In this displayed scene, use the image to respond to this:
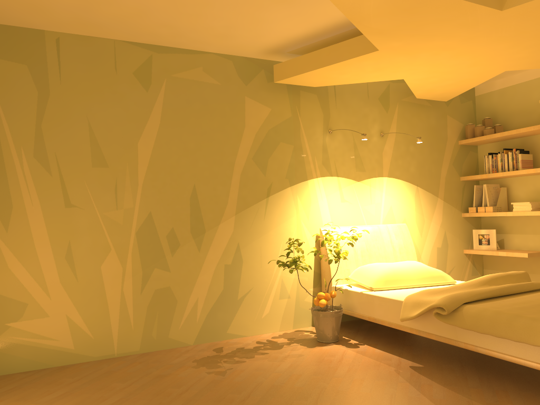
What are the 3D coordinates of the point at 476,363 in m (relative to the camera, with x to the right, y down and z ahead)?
(1.36, 1.05, 3.07)

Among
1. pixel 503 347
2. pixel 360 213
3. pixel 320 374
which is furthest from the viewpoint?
pixel 360 213

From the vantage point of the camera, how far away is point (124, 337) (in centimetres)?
351

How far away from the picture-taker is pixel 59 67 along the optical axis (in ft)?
11.1

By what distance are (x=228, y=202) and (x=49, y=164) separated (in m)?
1.38

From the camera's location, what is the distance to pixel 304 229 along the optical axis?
4.24 meters

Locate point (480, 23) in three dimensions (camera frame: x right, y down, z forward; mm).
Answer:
(1299, -1104, 2892)

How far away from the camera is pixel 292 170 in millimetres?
4215

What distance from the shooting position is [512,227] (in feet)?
16.2

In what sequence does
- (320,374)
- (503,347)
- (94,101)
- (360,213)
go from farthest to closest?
(360,213) > (94,101) > (320,374) > (503,347)

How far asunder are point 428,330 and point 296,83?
227 cm

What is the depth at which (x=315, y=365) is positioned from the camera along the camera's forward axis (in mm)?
3129

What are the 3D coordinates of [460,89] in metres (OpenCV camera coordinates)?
(1.81, -1.07, 4.43)

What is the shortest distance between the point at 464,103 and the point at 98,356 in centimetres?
449

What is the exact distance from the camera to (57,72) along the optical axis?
133 inches

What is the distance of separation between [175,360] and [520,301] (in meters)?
2.34

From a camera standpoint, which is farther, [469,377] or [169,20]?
[169,20]

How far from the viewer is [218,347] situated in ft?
12.0

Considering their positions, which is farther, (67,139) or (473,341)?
(67,139)

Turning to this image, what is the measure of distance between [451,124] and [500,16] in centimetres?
244

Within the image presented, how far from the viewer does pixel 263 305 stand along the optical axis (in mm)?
4032

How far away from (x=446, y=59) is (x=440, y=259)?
225 cm

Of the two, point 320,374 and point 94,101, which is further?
point 94,101
